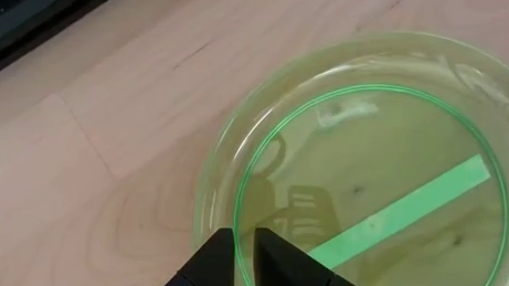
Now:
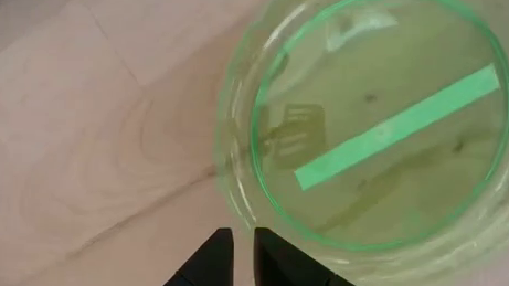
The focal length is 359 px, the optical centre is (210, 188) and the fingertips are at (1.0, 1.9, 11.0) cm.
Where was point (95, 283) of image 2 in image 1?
out of view
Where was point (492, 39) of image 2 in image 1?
[475, 131]
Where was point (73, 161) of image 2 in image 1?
[41, 256]
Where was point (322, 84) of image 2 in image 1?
[310, 170]
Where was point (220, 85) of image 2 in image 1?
[199, 176]
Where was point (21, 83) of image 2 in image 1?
out of view
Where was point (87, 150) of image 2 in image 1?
[58, 244]
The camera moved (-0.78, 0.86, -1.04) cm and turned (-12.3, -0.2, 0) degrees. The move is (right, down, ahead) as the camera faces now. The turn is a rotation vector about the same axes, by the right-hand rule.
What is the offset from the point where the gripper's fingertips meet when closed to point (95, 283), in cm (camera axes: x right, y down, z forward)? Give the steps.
In image 1: out of view, so can't triangulate
Depth by eye ≈ 18.0 cm
Right of the camera = (x − centre x) × depth / focal length = (95 − 210) × 18.0 / 359 = -5.8 cm
Down from the camera = (y − centre y) × depth / focal length = (283 − 188) × 18.0 / 359 = 4.8 cm
From the fingertips = (right, down, depth) − fingertips = (-5.8, 4.8, 18.0) − (1.0, 1.9, 11.0) = (-6.8, 2.9, 7.0) cm
If I closed now, would that point be between the fingertips? no
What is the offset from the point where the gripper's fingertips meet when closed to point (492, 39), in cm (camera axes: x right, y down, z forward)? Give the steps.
In image 1: (475, 131)
Lens distortion: small
Without the rotation = (475, 131) rotated by (12.3, 0.2, 0) degrees = (493, 48)
Parallax in y = 48 − 39 = 9 px, too small to triangulate
Depth by eye ≈ 15.1 cm
Right of the camera ≈ 12.1 cm
Down from the camera ≈ -6.4 cm
From the fingertips = (right, down, depth) − fingertips = (12.1, -6.4, 15.1) − (1.0, 1.9, 11.0) = (11.1, -8.3, 4.1) cm
If I closed now, would that point be between the fingertips? no
